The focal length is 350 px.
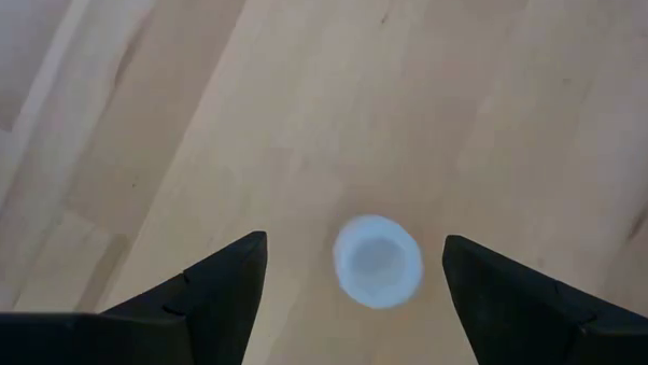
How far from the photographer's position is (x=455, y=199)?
185 mm

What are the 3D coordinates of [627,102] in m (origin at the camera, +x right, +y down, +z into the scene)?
(0.160, -0.042, 0.182)

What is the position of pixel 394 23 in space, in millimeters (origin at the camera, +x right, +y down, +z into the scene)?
(39, -87, 192)

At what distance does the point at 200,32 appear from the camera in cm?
19.8

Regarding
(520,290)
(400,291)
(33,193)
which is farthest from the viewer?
(33,193)

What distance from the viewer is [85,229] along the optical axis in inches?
7.71

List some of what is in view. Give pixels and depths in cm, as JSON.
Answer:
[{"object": "small white-topped medicine bottle", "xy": [378, 262], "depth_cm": 18.0}]

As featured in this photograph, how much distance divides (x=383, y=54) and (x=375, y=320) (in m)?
0.144

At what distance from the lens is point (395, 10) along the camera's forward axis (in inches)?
7.56

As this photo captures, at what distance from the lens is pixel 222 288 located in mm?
69

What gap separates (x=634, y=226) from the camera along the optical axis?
0.179 meters

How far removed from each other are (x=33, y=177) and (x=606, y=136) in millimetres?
318

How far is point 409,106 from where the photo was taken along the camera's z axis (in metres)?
0.189

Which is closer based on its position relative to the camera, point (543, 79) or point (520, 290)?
point (520, 290)

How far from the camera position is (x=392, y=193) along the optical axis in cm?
18.7

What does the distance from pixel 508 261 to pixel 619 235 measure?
0.147m

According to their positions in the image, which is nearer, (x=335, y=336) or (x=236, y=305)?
(x=236, y=305)

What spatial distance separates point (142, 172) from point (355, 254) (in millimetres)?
127
